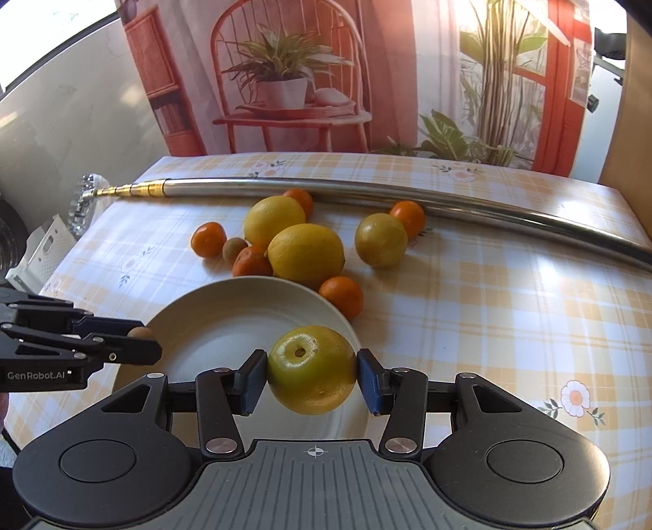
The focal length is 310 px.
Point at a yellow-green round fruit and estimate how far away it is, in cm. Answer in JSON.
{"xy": [311, 369], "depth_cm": 12.2}
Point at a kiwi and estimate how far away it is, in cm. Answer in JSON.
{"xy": [140, 332], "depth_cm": 19.3}
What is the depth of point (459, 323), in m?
0.221
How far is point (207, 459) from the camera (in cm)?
5.4
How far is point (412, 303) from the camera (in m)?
0.242
